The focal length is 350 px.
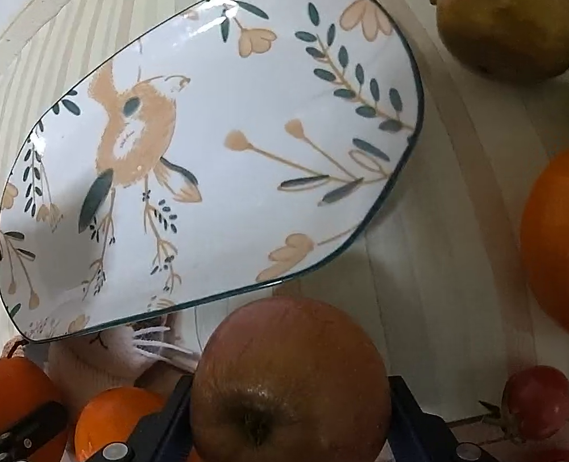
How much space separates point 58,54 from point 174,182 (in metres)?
0.271

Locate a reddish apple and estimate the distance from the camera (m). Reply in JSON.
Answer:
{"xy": [293, 398], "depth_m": 0.072}

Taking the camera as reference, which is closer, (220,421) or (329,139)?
(220,421)

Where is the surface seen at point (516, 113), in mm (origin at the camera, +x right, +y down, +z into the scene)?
(95, -53, 118)

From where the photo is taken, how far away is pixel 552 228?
7.9cm

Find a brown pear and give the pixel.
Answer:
[509,0]

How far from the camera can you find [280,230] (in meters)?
0.131

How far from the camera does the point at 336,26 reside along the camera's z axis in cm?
13.6

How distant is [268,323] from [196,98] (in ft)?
0.419

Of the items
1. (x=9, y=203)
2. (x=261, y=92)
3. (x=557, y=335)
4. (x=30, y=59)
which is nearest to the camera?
(x=557, y=335)

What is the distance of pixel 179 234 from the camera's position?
0.153 m

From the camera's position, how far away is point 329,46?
0.141 m

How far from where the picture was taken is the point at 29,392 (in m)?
0.146

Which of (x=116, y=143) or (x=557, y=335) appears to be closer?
(x=557, y=335)

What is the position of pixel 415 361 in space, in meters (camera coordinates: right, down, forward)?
(0.048, 0.046, 0.114)

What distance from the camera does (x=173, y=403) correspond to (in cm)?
8.4

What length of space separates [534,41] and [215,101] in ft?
0.454

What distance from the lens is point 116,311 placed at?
0.140m

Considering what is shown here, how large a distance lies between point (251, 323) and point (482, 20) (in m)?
0.121
